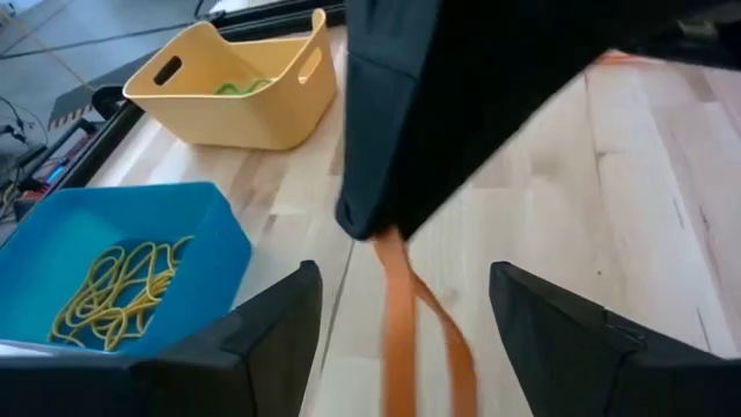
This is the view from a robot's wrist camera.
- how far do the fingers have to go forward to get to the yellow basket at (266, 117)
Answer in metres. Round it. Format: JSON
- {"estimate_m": 0.25}
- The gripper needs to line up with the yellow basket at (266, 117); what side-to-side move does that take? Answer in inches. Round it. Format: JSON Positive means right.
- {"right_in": -4}
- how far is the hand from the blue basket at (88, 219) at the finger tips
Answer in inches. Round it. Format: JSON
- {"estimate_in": 14}
